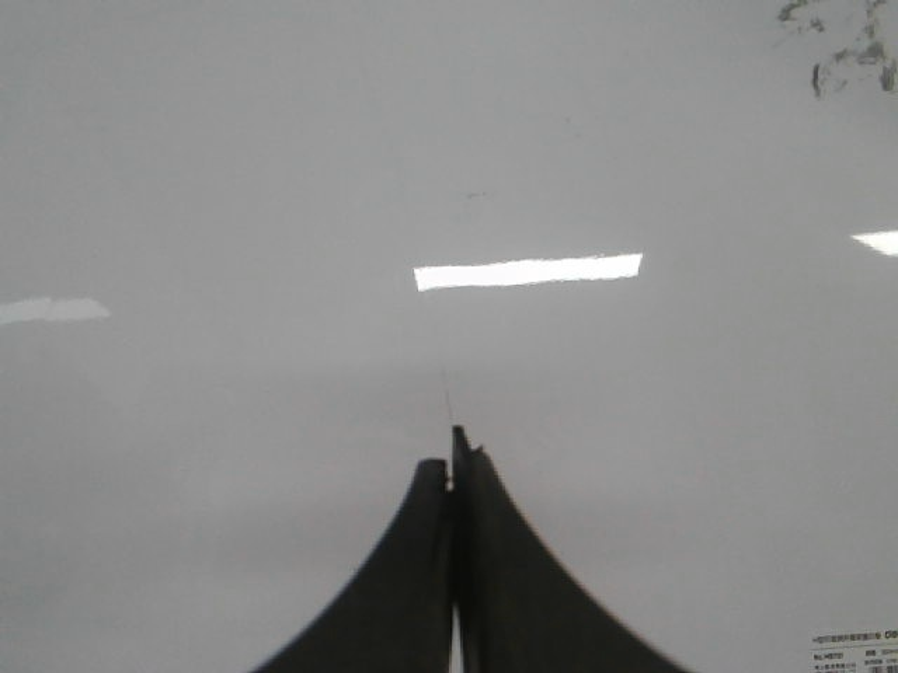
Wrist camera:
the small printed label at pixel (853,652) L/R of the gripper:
right
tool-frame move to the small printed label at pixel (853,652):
174 mm to the right / 171 mm down / 136 mm forward
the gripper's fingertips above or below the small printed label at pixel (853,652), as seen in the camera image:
above
